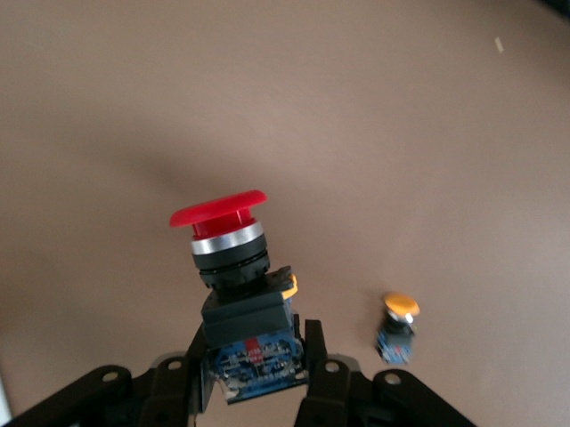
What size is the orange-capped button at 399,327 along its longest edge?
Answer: 87 millimeters end to end.
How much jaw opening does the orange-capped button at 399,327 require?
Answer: My estimate is 41 millimeters.
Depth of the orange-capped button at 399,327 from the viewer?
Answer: About 420 millimeters from the camera.
